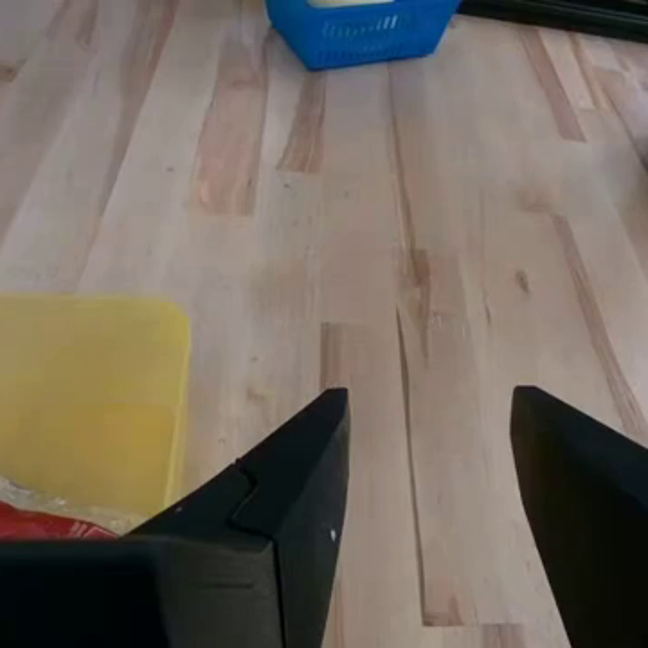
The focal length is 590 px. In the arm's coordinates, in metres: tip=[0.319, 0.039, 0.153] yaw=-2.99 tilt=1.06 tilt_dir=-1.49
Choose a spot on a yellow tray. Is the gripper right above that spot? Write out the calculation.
Yellow tray: pixel (36, 378)
Going straight down, the gripper lands at: (363, 627)
Offset right in the image ≈ -0.151 m
Offset up in the image ≈ 0.091 m
Image right, in the arm's axes = (cos(yaw), sin(yaw)) = (cos(-2.99), sin(-2.99)) = (-0.989, -0.151)
Image up, in the arm's axes = (-sin(yaw), cos(yaw)) = (0.151, -0.989)
Move = offset right × image right + offset up × image up = -0.151 × (-0.989, -0.151) + 0.091 × (0.151, -0.989) = (0.163, -0.067) m
Goal = tip + move = (0.319, 0.039) + (0.163, -0.067) = (0.482, -0.028) m
Length of the move = √(0.163² + (-0.067)²) = 0.176 m
Lined up (within 0.02 m)? 0.176 ≥ 0.02, so no
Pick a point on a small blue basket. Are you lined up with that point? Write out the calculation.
Small blue basket: pixel (341, 36)
Going straight down, the gripper lands at: (363, 627)
Offset right in the image ≈ -0.031 m
Offset up in the image ≈ 0.417 m
Image right, in the arm's axes = (cos(yaw), sin(yaw)) = (cos(-2.99), sin(-2.99)) = (-0.989, -0.151)
Image up, in the arm's axes = (-sin(yaw), cos(yaw)) = (0.151, -0.989)
Move = offset right × image right + offset up × image up = -0.031 × (-0.989, -0.151) + 0.417 × (0.151, -0.989) = (0.094, -0.408) m
Goal = tip + move = (0.319, 0.039) + (0.094, -0.408) = (0.413, -0.369) m
Length of the move = √(0.094² + (-0.408)²) = 0.419 m
Lined up (within 0.02 m)? 0.419 ≥ 0.02, so no
